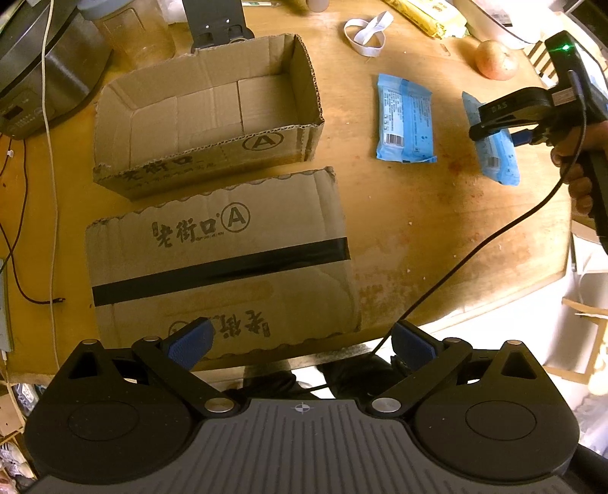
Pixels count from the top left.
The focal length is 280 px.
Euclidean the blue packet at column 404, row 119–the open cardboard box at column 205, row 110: 24.1 cm
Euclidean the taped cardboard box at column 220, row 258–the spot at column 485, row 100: 45.0 cm
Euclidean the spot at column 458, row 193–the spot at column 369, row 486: 35.7 cm
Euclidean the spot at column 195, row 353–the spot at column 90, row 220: 29.1 cm
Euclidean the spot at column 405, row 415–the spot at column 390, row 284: 25.7 cm
